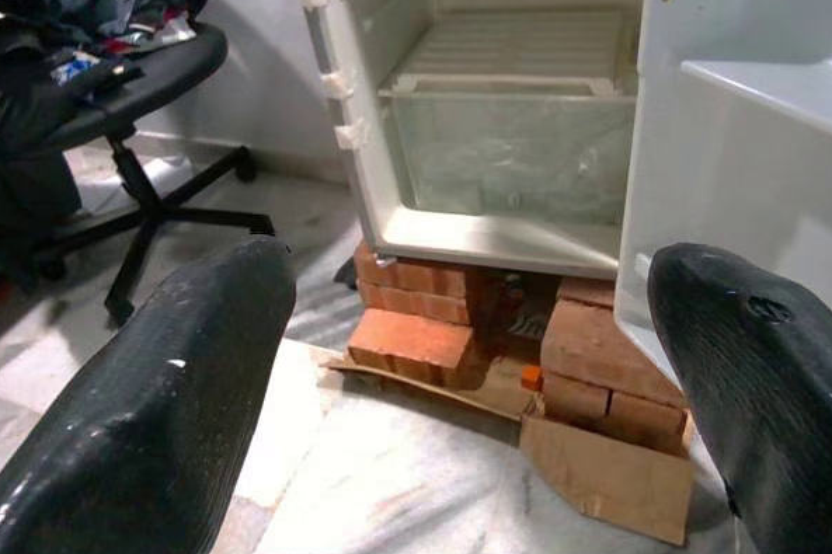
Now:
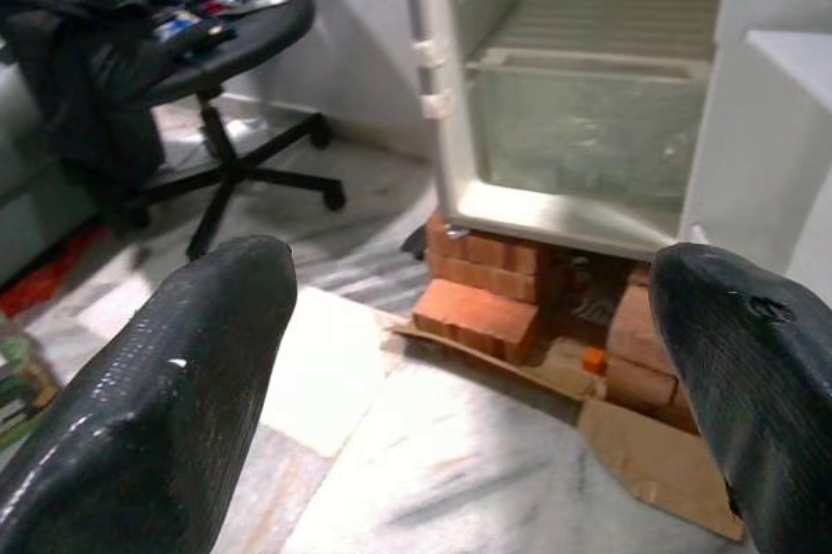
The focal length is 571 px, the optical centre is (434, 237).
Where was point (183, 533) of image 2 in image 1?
on the gripper
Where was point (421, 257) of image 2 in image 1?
[354, 287]
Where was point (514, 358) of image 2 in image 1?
[453, 383]
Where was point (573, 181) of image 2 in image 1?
[495, 201]
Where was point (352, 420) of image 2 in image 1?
[291, 464]
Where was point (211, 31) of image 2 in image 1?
[113, 71]
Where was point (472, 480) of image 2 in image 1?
[417, 514]
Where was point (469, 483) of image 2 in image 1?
[414, 518]
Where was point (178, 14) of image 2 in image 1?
[77, 55]
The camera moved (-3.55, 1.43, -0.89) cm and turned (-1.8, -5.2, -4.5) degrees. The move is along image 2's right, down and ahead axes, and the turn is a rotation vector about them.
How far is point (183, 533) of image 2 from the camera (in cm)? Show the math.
In image 1: it moves with the camera, so can't triangulate
Depth ≈ 6.7 cm
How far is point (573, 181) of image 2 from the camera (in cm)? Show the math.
In image 1: (495, 201)
Lens distortion: small
With the camera's turn undone = (495, 201) rotated by (1.8, 5.2, 4.5) degrees = (552, 189)
Disparity in x = 552 - 573 = -21 px
Pixels from centre = 552 - 434 = 118 px
Depth = (focal length × move right - pixels from centre × move ahead) / disparity = (571 × (-3.55) - 118 × (-0.89)) / (-21) = (-2027.05 - (-105.02)) / (-21) = -1922.03 / (-21) = 91.5 cm
